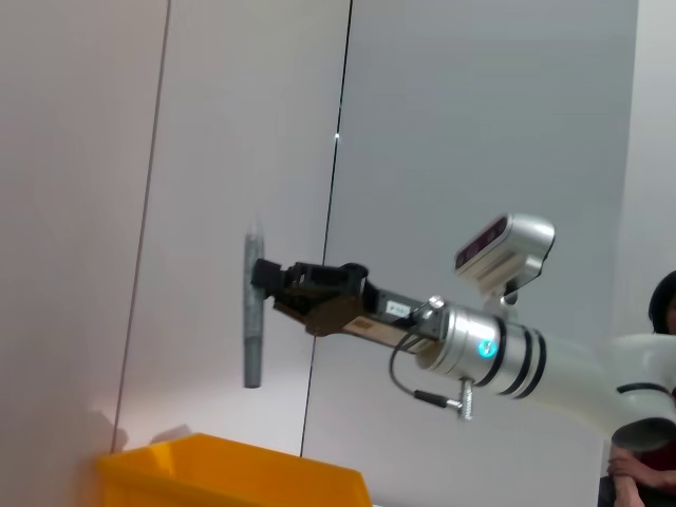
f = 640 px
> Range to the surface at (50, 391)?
50.9 centimeters
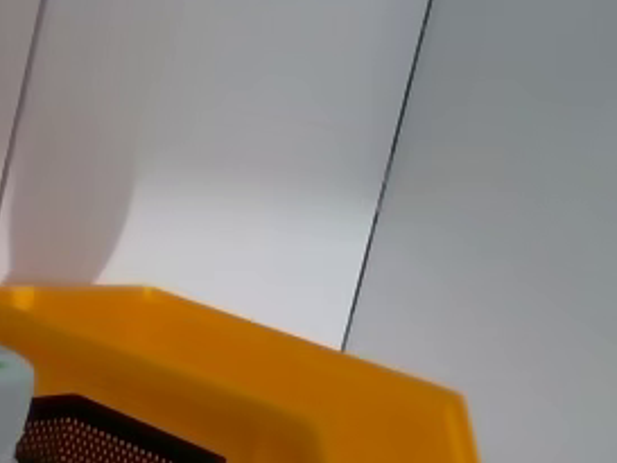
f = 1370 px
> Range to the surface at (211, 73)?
74.1 centimeters
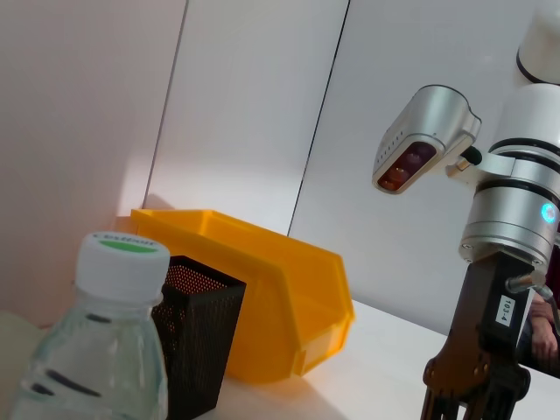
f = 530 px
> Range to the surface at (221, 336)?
41.4 centimeters
